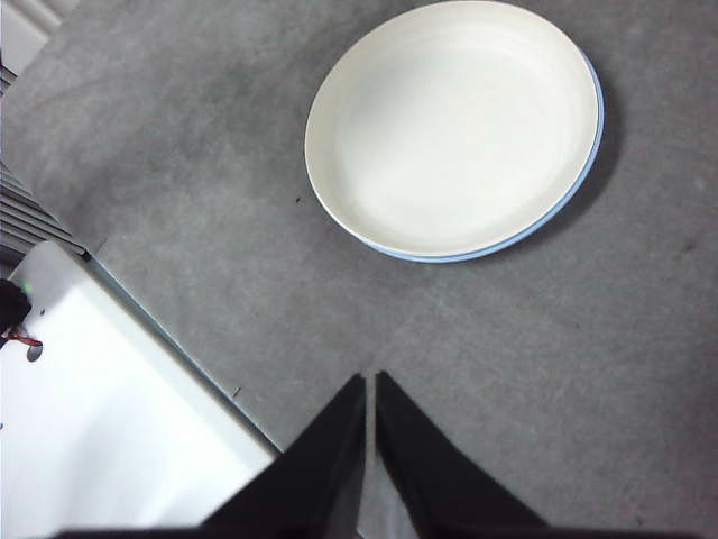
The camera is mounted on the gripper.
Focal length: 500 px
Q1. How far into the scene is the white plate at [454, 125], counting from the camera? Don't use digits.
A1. Fifteen inches.

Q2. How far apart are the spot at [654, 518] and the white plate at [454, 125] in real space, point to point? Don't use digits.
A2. Eleven inches.

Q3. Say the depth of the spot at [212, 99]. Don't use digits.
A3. Twenty inches.

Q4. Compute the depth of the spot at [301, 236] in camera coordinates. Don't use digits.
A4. Sixteen inches.

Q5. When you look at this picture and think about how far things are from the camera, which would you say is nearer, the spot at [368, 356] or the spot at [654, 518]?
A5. The spot at [654, 518].

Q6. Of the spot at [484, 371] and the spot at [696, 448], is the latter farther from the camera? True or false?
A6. False.

